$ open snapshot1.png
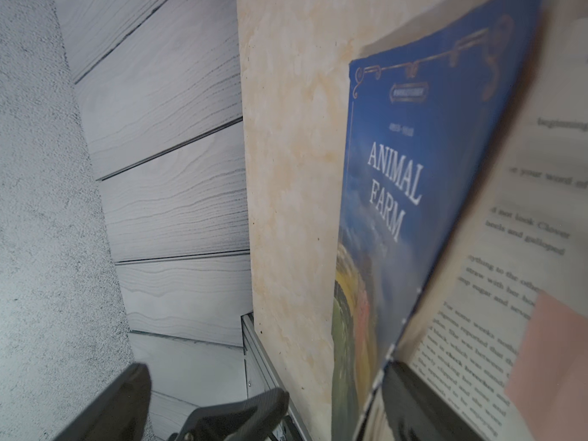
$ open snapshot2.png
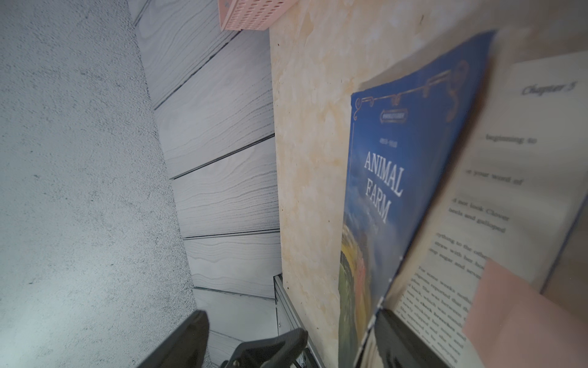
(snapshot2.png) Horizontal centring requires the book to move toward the left.
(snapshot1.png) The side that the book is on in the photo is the right.
